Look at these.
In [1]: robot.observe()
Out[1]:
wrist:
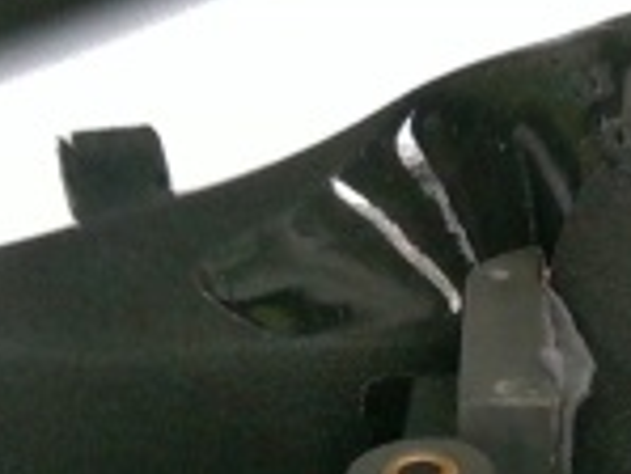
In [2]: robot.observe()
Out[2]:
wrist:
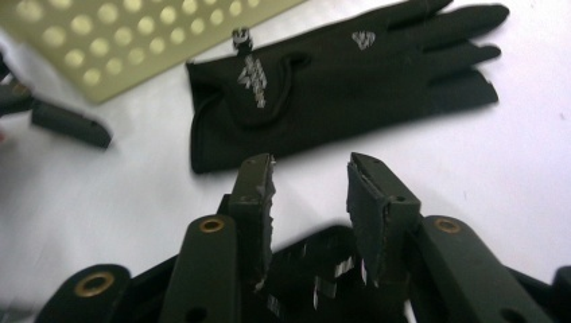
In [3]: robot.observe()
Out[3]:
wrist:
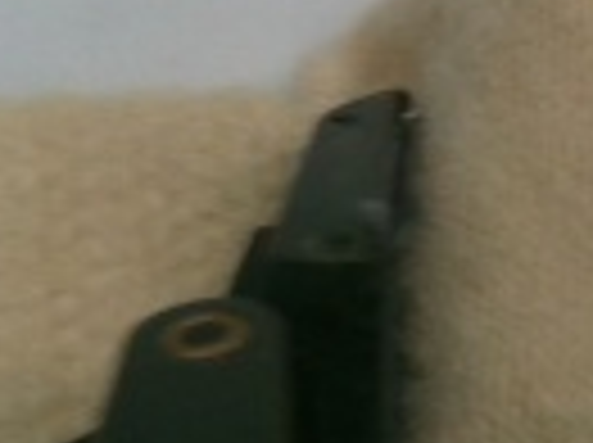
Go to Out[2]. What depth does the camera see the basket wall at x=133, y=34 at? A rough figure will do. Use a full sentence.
The basket wall at x=133, y=34 sits 7in from the camera.
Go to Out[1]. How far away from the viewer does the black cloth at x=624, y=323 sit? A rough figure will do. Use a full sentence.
Seen from the camera, the black cloth at x=624, y=323 lies at a depth of 3in.
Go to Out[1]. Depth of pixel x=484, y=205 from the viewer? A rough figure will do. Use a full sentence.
The photo places pixel x=484, y=205 at a depth of 4in.
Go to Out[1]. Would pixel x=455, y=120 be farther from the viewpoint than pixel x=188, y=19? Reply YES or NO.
NO
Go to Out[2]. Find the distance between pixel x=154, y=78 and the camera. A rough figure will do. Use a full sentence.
The range from the camera to pixel x=154, y=78 is 8in.
